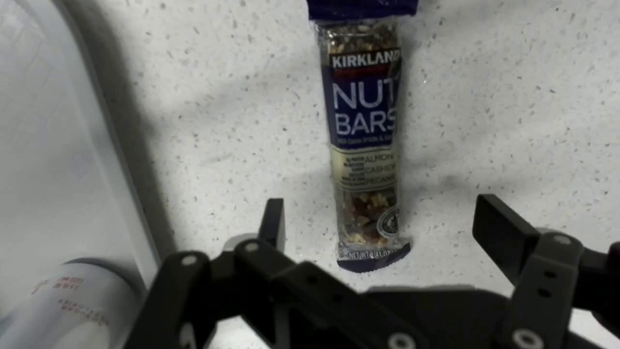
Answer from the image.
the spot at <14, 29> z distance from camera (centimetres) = 15.3
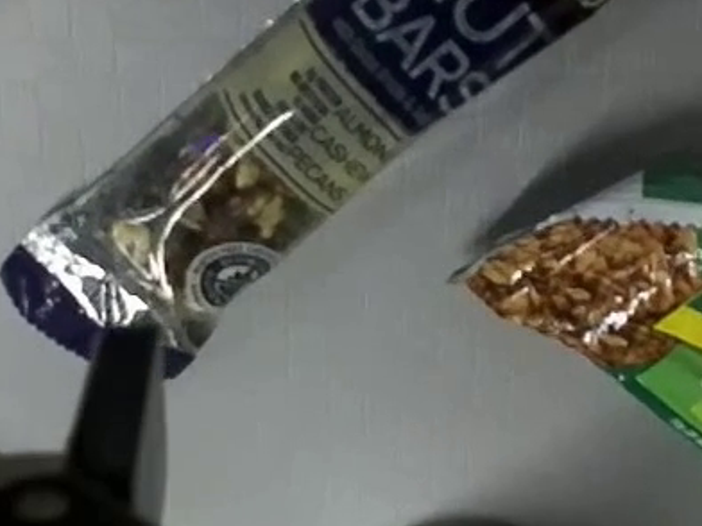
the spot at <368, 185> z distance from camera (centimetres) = 27.3
